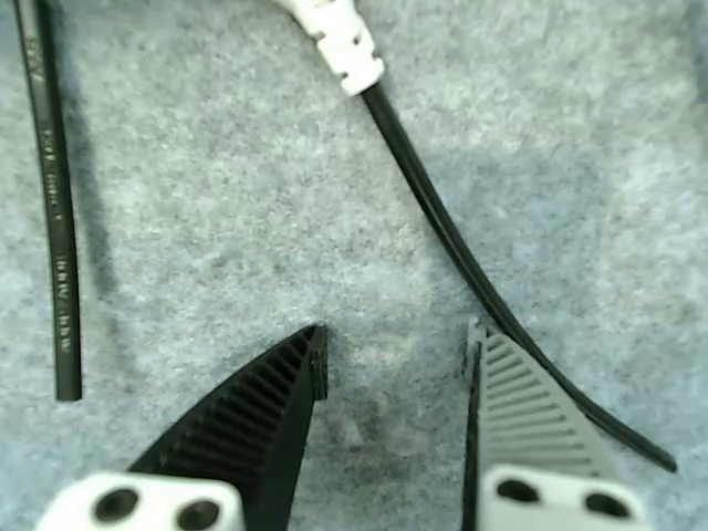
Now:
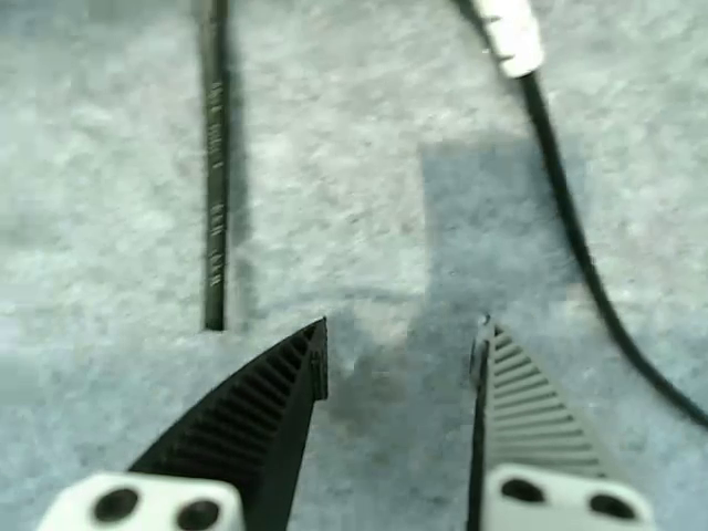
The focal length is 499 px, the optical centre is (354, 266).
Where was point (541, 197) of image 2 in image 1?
[416, 222]
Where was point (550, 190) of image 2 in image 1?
[423, 213]
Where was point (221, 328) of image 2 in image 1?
[80, 396]
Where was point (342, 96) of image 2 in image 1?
[191, 133]
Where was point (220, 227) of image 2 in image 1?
[65, 285]
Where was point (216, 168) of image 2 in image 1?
[57, 221]
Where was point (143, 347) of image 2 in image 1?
[23, 419]
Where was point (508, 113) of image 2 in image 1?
[366, 136]
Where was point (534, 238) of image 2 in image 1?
[418, 266]
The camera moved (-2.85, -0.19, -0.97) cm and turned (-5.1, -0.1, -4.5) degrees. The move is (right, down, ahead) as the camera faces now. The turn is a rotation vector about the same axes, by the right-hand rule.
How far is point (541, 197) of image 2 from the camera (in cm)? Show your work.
Same point in image 1: (416, 222)
Lens distortion: small
Without the rotation = (416, 222) rotated by (5.1, 0.1, 4.5) degrees = (423, 182)
Shift in x = 423 - 541 = -118 px
Pixels from centre = 423 - 354 = 69 px
Depth = (focal length · move right - pixels from centre · move ahead) / shift = (499 · (-2.85) - 69 · (-0.97)) / (-118) = (-1422.15 - (-66.93)) / (-118) = -1355.22 / (-118) = 11.5 cm
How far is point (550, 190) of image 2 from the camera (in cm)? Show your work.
Same point in image 1: (423, 213)
Lens distortion: small
Without the rotation = (423, 213) rotated by (5.1, 0.1, 4.5) degrees = (431, 173)
Shift in x = 431 - 550 = -119 px
Pixels from centre = 431 - 354 = 77 px
Depth = (focal length · move right - pixels from centre · move ahead) / shift = (499 · (-2.85) - 77 · (-0.97)) / (-119) = (-1422.15 - (-74.69)) / (-119) = -1347.46 / (-119) = 11.3 cm
